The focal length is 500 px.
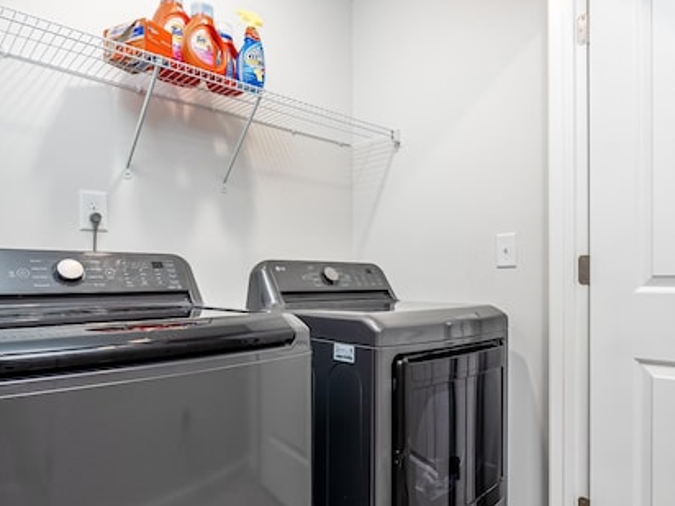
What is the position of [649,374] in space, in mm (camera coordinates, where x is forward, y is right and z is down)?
(1318, 861, 335)

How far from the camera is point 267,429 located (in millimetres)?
1032

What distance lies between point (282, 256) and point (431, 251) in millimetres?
644

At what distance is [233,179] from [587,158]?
51.4 inches

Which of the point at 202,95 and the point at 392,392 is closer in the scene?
the point at 392,392

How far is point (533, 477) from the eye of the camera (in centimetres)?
167

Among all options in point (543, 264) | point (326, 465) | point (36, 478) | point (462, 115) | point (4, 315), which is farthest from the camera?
point (462, 115)

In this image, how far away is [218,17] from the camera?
80.8 inches

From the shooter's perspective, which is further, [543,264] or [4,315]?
[543,264]

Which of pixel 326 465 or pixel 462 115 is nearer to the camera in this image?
pixel 326 465

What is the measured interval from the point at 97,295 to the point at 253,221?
31.6 inches

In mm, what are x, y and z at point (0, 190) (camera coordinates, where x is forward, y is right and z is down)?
(1521, -990, -179)

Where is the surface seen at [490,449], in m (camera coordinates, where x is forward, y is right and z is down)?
(1.59, 0.51, 0.65)

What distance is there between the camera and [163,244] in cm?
184

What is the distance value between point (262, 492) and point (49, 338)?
518 millimetres

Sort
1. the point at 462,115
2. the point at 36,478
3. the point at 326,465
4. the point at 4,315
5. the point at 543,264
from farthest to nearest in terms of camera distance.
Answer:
the point at 462,115, the point at 543,264, the point at 326,465, the point at 4,315, the point at 36,478

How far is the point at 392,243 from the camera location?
2.26m

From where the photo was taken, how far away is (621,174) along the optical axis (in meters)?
1.39

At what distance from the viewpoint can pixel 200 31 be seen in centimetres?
165

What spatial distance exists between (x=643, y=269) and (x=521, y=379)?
59 centimetres

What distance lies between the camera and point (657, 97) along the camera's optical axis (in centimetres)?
134

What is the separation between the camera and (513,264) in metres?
1.79

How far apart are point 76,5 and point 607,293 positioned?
1.88 m
